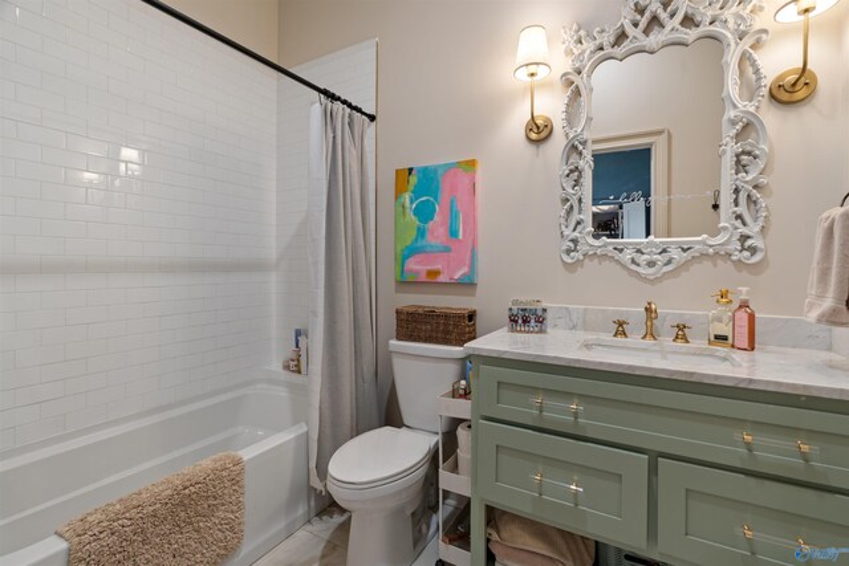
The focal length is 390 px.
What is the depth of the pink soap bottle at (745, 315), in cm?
131.3
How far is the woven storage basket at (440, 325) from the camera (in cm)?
182.8
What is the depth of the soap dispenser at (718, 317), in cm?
137.5
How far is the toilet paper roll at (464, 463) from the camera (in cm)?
147.3
